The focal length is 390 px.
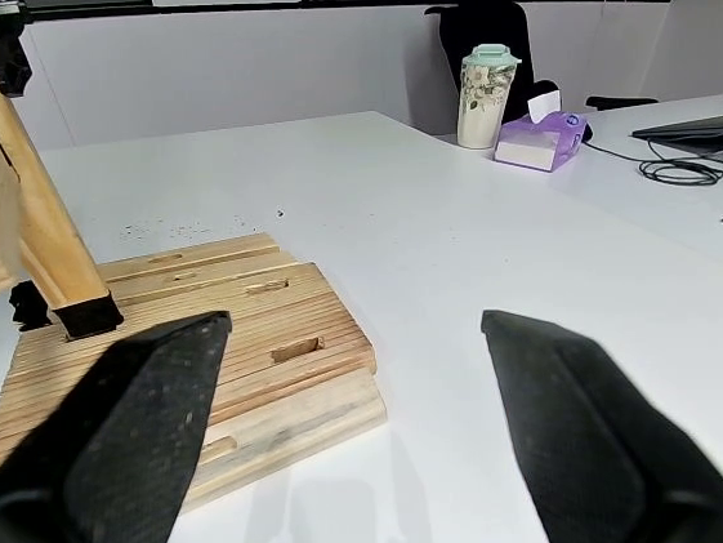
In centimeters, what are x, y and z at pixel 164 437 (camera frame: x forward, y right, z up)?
(7.0, -3.6, -3.0)

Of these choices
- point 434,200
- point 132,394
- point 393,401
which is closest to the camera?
point 132,394

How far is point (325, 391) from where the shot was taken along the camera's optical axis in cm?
24.2

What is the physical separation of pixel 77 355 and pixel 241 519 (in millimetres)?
162

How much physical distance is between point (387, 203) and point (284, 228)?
0.479 feet

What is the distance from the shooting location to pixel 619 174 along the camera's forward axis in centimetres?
59.6

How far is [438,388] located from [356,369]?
60mm

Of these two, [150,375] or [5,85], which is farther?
[5,85]

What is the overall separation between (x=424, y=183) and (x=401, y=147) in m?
0.18

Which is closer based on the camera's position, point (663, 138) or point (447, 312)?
point (447, 312)

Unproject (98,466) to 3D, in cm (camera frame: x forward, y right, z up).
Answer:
(5.5, -3.8, -2.8)

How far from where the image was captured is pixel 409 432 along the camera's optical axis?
0.773ft

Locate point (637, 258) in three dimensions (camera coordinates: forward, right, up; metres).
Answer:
(0.399, 0.281, 0.013)

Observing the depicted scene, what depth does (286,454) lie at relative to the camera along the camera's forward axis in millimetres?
212

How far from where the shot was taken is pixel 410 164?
2.177ft

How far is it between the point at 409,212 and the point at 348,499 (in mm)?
369

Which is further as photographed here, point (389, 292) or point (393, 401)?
point (389, 292)

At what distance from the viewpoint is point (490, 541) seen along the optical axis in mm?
183

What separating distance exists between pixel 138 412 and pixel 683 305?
41.7cm

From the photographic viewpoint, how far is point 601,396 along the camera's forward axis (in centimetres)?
6.0

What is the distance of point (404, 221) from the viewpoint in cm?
48.5

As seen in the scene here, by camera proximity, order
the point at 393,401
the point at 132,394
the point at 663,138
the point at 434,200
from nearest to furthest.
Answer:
the point at 132,394, the point at 393,401, the point at 434,200, the point at 663,138

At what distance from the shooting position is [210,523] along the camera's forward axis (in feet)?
0.63
